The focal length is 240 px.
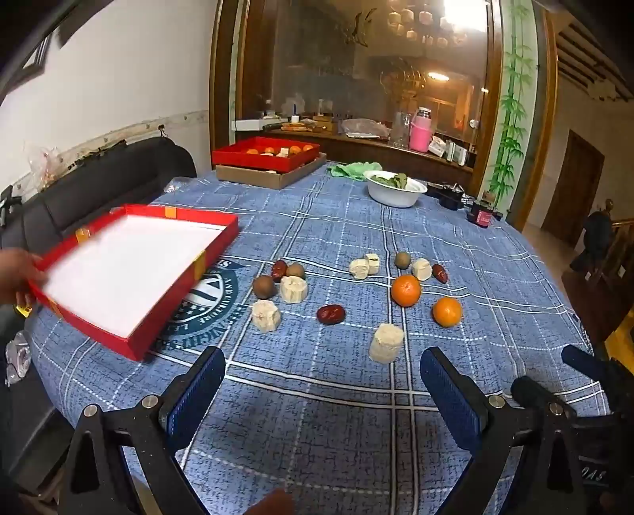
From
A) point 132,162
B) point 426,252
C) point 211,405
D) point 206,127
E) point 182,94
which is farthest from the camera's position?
point 206,127

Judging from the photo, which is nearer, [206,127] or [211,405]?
[211,405]

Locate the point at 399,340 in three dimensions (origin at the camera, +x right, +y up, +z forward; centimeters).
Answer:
(6.9, -5.0, 19.5)

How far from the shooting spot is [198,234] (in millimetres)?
345

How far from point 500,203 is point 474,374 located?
3.441 feet

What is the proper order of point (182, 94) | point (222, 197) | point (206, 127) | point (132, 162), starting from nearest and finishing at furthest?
point (222, 197), point (132, 162), point (182, 94), point (206, 127)

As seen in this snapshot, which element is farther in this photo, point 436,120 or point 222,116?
point 222,116

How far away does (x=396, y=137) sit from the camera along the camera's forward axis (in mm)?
848

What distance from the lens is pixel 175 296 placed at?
0.695 feet

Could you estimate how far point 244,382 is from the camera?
7.07 inches

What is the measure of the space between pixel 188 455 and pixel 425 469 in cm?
16.7

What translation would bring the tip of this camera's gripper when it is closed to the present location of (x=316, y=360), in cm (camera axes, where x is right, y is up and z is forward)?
(-0.2, -3.3, 7.3)

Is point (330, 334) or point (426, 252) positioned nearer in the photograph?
point (330, 334)

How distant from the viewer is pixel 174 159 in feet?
3.555

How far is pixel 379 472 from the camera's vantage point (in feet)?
0.409

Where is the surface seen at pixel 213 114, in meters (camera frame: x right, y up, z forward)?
(-0.649, 1.033, 1.145)

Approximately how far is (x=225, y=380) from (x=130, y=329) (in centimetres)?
12.2

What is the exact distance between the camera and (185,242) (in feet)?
1.065

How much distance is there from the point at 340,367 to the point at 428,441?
0.098m

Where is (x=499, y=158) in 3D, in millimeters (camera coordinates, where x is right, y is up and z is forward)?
(787, 535, 741)

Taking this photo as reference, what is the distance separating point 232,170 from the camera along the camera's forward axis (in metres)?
0.544

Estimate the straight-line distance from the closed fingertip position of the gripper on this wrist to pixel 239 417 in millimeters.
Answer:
90

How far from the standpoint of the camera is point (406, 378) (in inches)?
7.49

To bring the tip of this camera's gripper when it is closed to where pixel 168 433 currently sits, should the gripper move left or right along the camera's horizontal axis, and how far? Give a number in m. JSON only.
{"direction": "left", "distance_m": 0.046}

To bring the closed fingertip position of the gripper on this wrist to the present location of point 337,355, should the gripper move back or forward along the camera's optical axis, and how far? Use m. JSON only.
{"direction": "forward", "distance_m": 0.078}

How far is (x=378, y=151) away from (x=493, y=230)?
57.3 centimetres

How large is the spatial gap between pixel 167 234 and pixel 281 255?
0.202m
